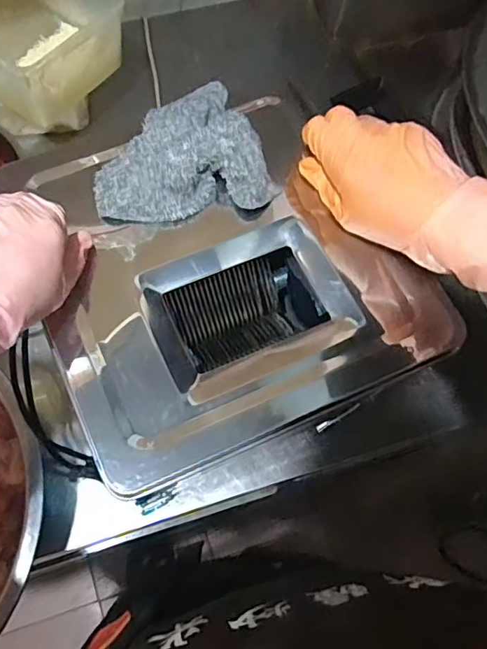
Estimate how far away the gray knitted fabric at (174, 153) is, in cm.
41.2
